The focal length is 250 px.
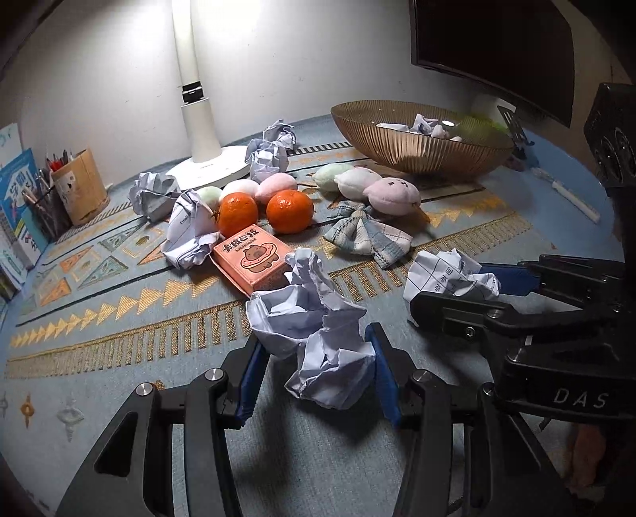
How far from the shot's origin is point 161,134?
1.085 ft

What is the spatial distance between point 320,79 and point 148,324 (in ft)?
1.519

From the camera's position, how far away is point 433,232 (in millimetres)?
202

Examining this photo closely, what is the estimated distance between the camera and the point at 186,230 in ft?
0.618

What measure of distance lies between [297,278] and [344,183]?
132mm

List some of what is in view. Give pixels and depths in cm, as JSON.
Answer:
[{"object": "crumpled paper ball", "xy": [314, 338], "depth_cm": 9.7}]

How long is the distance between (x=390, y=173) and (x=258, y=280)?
9.17 inches

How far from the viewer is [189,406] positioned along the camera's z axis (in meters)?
0.058

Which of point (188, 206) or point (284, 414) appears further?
point (188, 206)

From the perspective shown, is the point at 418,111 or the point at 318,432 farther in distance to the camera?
the point at 418,111

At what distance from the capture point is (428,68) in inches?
12.74

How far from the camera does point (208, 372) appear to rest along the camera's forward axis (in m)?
0.075

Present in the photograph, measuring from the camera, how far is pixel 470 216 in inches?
8.58

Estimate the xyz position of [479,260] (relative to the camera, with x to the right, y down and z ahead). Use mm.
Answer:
(138, -4, 173)

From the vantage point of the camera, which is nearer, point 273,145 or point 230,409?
point 230,409

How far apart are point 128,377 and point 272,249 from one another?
0.456ft

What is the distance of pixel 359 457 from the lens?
89mm

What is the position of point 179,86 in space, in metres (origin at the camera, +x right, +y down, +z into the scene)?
(-0.233, -0.308, 0.286)
